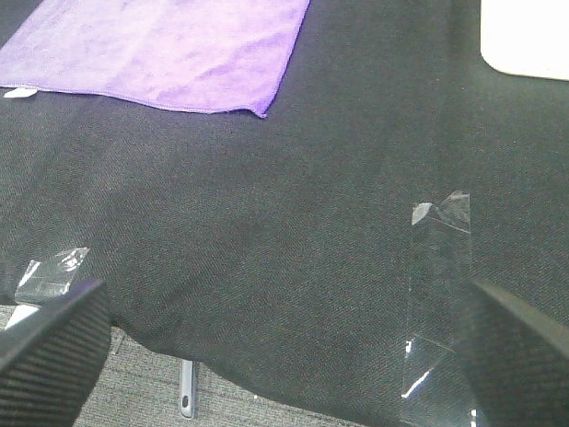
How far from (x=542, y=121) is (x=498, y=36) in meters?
0.116

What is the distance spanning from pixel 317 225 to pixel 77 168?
0.226m

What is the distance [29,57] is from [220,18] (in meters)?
0.216

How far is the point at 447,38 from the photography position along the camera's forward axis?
476mm

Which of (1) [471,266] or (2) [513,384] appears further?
(1) [471,266]

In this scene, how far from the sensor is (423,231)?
1.198 feet

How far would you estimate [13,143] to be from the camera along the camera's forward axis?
1.458 feet

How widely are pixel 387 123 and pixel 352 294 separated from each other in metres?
0.170

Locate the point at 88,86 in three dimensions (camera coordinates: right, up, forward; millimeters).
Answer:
(-204, 133, 478)

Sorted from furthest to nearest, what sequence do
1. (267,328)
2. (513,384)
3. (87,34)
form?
(87,34) → (267,328) → (513,384)

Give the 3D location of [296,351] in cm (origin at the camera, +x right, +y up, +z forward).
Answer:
(0.8, -9.6, 32.6)

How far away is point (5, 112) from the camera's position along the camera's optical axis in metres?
0.468

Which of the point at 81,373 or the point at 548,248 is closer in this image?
the point at 81,373

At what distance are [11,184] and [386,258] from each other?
335mm

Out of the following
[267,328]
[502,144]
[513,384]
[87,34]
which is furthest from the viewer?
[87,34]

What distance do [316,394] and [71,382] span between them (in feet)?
0.780

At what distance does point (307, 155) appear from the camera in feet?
1.349

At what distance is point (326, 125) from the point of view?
0.428m

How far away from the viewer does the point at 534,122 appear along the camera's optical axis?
412mm

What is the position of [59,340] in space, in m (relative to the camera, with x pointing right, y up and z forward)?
(-0.045, -0.026, 0.095)

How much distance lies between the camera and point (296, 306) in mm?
342

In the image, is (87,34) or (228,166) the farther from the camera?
(87,34)

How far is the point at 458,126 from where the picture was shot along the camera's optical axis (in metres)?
0.416
